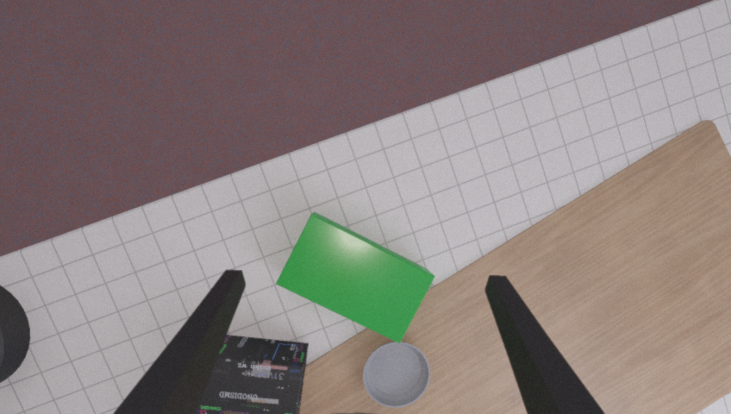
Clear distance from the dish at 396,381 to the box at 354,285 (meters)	0.005
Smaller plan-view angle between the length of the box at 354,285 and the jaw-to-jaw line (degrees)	26
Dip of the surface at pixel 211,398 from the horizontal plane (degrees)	0
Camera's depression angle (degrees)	85
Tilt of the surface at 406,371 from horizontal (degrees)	0
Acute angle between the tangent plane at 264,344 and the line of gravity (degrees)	0
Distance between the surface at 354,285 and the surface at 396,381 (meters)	0.096
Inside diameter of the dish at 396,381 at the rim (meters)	0.052
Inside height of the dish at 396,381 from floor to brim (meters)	0.007
